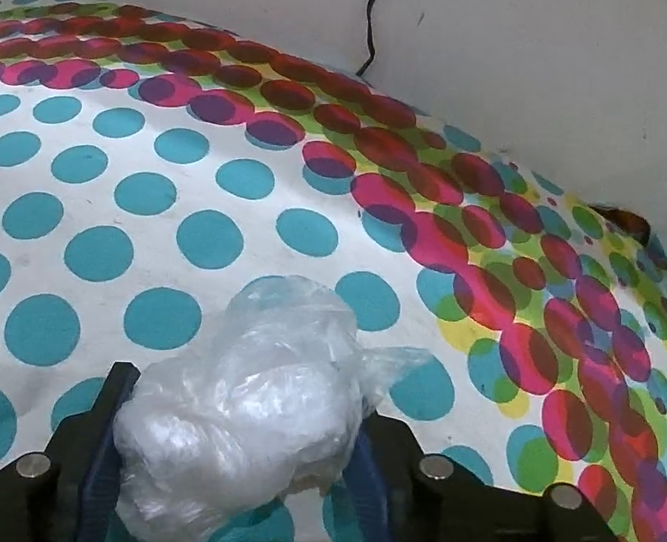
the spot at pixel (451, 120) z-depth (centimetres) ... 27
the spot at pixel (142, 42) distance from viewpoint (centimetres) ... 24
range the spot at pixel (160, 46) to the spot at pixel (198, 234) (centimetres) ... 15
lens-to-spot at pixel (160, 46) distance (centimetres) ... 24
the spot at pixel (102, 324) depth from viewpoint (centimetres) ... 13
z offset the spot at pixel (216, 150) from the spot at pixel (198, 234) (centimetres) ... 3
